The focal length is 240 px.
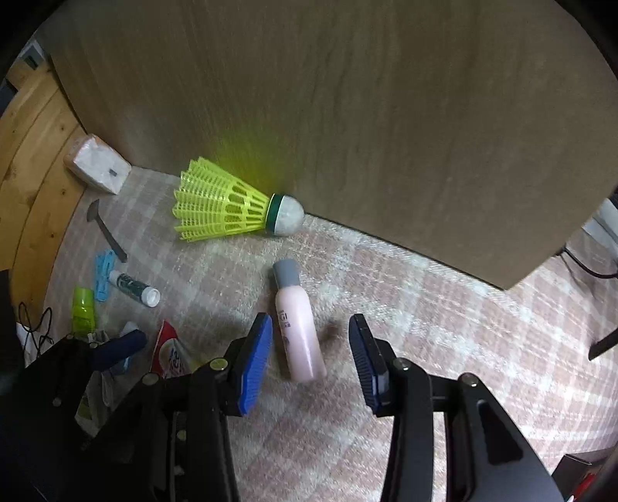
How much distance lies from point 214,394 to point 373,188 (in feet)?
0.351

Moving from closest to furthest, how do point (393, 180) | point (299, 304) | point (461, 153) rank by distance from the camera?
point (461, 153) < point (393, 180) < point (299, 304)

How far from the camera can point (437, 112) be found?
2.41 inches

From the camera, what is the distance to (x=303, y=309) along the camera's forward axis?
126 mm

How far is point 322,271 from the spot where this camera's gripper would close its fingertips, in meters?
0.031

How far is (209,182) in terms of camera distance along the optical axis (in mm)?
126

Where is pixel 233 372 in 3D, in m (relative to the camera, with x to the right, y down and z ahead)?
(-0.028, 0.042, 0.076)

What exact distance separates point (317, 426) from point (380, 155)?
0.146 m

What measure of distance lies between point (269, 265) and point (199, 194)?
61mm

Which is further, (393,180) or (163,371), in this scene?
(163,371)

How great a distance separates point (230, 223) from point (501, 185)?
0.139 m

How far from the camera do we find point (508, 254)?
92 millimetres

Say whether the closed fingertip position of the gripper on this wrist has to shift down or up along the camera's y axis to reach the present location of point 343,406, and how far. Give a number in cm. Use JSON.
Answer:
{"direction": "down", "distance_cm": 4.9}

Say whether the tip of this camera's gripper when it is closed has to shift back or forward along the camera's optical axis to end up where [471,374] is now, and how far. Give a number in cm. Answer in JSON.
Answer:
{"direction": "back", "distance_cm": 6.2}

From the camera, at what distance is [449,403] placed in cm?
6.3

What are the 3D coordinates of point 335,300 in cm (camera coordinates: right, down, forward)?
(1.5, 2.6, 13.5)

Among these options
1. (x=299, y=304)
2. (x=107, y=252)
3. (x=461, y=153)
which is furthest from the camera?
(x=107, y=252)

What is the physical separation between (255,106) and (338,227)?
8.7cm

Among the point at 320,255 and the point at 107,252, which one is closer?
the point at 320,255

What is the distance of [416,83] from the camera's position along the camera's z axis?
5.6cm

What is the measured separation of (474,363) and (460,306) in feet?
0.123

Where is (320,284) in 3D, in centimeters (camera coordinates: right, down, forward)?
(0.6, 1.7, 14.0)

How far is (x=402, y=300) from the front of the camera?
0.129 meters

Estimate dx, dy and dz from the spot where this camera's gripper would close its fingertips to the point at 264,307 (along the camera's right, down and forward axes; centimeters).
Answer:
(-2.9, -0.5, 1.2)

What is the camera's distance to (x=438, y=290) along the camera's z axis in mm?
126

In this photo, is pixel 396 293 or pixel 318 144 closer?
pixel 318 144

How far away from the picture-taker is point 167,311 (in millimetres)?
152
